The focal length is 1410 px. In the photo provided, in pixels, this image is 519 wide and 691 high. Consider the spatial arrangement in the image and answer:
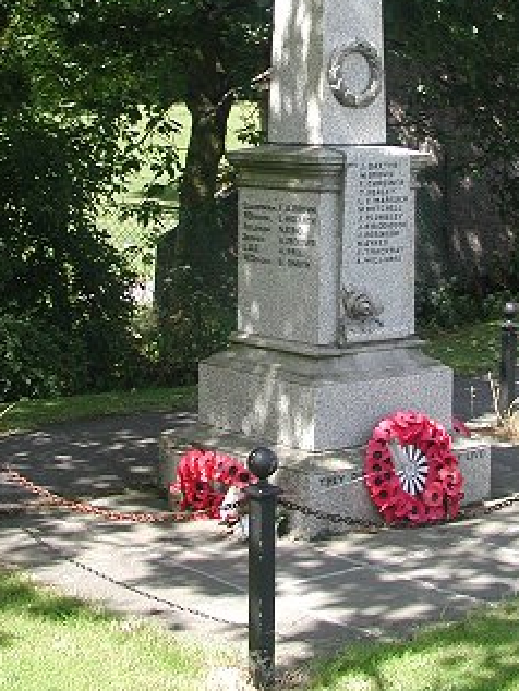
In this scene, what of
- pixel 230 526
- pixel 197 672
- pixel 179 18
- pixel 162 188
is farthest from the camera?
pixel 162 188

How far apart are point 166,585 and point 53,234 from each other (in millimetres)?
6520

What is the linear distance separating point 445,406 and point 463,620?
245 centimetres

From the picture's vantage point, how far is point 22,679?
5946 millimetres

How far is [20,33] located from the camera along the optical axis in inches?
463

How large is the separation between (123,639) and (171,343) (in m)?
7.83

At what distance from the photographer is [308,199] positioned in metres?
8.32

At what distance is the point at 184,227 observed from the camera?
14531mm

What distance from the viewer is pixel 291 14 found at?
842 centimetres

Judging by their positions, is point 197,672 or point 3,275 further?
point 3,275

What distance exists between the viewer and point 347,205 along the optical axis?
830 cm

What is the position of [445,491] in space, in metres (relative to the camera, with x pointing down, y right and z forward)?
(0.85, 1.09, 8.38)

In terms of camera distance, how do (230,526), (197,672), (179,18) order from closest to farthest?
1. (197,672)
2. (230,526)
3. (179,18)

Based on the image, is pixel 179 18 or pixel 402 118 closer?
pixel 179 18

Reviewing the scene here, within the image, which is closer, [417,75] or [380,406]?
[380,406]

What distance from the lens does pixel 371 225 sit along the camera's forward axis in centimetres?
844

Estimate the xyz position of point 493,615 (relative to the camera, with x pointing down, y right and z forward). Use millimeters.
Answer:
(1239, 1080, 6622)

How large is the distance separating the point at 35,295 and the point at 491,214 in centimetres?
826

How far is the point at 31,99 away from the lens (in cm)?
1287

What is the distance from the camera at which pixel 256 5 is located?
1160 centimetres

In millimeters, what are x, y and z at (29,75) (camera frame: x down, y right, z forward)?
(-2382, -2033, 12334)

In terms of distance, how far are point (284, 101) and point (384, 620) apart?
3385 mm

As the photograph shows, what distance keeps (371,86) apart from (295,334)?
1574 millimetres
